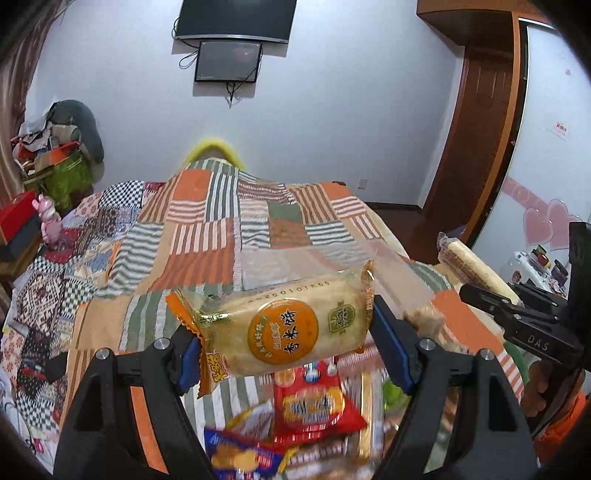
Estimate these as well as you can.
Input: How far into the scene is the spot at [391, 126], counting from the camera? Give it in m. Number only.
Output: 1.638
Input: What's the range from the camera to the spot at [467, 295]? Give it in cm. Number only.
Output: 15.4
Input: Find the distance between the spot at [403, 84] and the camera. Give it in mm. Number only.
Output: 1415
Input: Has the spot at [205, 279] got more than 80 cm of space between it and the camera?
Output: No.
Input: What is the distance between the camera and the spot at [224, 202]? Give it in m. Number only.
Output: 0.655
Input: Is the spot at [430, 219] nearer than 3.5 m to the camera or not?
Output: Yes.
